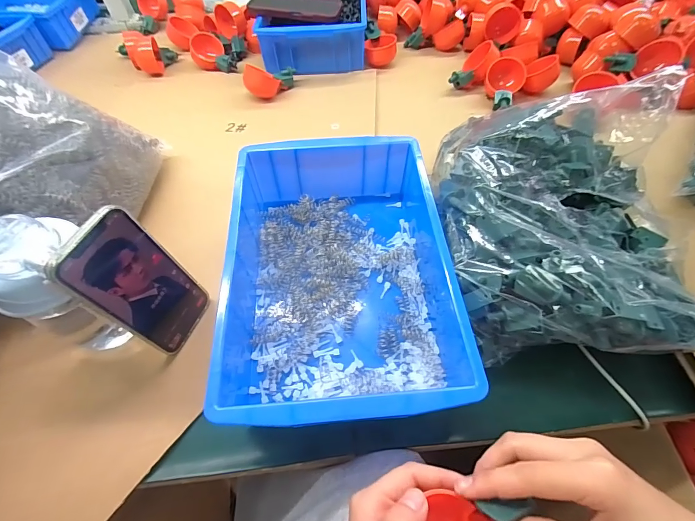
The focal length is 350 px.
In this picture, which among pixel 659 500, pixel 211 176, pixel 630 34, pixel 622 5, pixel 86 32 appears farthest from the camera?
pixel 86 32

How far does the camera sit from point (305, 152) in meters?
0.409

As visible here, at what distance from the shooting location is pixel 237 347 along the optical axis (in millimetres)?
341

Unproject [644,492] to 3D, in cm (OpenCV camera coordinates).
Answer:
(16.2, 12.7, 19.1)

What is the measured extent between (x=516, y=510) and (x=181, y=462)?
0.868 ft

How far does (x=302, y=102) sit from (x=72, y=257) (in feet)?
1.613

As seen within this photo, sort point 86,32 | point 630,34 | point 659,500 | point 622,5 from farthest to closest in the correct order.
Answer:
point 86,32 → point 622,5 → point 630,34 → point 659,500

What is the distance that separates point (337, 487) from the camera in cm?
28.1

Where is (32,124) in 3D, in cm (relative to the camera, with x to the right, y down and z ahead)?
(-31.1, -13.4, 34.4)

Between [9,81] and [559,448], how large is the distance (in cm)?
56.6

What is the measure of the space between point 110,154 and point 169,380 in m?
0.263

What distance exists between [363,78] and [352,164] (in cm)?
33.4

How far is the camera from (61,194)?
0.355 meters

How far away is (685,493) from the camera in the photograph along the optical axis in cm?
36.0

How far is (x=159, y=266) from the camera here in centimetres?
31.9

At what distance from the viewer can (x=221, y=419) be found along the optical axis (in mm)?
243

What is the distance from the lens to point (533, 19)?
670mm

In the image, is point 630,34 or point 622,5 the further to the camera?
point 622,5

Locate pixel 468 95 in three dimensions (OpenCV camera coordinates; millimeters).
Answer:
(221, -302, 636)

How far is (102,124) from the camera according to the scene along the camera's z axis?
16.17 inches

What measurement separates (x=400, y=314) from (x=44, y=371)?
354 mm

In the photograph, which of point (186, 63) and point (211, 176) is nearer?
point (211, 176)

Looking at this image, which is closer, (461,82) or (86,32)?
(461,82)
